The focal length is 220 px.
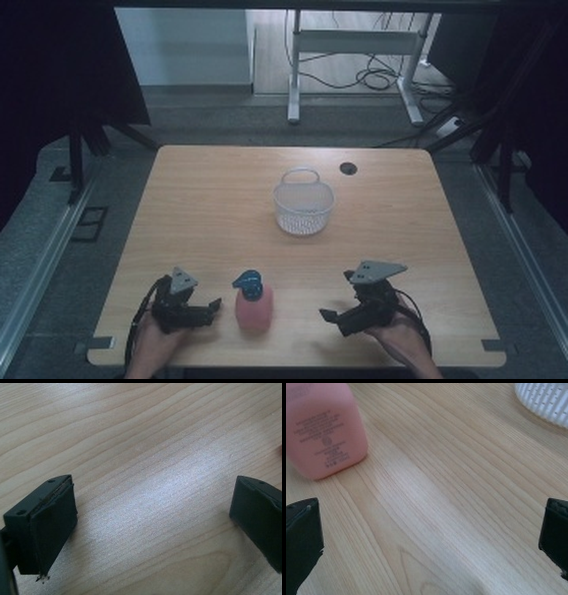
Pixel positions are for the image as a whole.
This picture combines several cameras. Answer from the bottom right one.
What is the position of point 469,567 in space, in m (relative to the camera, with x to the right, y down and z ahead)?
(0.030, 0.055, 0.156)

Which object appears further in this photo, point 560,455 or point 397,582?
point 560,455

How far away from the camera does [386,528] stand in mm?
174

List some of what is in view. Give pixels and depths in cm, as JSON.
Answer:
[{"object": "pink bottle", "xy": [309, 420], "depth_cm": 15.2}]

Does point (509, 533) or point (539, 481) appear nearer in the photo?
point (509, 533)

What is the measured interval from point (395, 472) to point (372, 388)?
0.145 meters

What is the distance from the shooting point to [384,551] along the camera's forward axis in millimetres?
164

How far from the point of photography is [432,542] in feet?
0.547

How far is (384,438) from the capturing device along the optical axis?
0.759 feet

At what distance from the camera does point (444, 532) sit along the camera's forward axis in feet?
0.561

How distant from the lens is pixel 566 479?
0.641 ft

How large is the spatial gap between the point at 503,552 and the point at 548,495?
6.4cm

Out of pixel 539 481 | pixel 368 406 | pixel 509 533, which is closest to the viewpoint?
pixel 509 533

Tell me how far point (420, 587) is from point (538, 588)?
7.6 centimetres

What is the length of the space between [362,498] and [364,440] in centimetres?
5.3

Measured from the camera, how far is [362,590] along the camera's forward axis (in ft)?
0.489

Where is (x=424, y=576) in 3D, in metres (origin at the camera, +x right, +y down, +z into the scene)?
(-0.002, 0.061, 0.153)

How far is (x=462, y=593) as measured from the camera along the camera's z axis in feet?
0.483
